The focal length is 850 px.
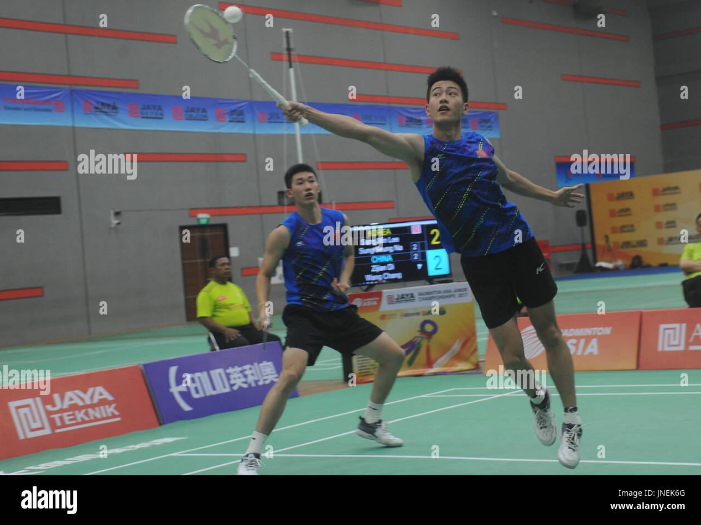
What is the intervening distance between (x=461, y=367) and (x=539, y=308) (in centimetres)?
574

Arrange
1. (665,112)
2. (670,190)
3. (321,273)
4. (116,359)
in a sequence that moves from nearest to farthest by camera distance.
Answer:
(321,273), (116,359), (670,190), (665,112)

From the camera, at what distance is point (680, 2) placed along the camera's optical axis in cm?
3555

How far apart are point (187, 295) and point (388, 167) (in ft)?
26.3

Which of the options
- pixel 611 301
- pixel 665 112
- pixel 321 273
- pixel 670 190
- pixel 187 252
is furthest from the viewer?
pixel 665 112

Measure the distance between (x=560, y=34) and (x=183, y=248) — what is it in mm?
17822

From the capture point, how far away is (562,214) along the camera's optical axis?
105 ft

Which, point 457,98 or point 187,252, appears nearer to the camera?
point 457,98

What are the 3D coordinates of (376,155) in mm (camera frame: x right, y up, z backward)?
(815, 3356, -26654)

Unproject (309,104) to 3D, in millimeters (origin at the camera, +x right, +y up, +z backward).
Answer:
(-1217, 4632, -24941)

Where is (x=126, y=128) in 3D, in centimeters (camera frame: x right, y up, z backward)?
(-562, 338, -2141)

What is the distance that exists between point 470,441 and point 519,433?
1.30ft

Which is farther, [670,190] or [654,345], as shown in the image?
[670,190]

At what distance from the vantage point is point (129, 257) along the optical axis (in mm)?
21407

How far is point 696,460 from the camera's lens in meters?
4.93

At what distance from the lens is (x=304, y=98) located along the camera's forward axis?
24.7 metres

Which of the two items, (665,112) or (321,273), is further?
(665,112)

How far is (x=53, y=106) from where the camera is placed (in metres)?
20.2

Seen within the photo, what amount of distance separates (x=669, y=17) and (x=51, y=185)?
89.7ft

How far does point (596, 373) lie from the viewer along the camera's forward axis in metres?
9.39

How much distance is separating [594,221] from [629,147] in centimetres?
462

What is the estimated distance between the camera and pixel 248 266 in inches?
929
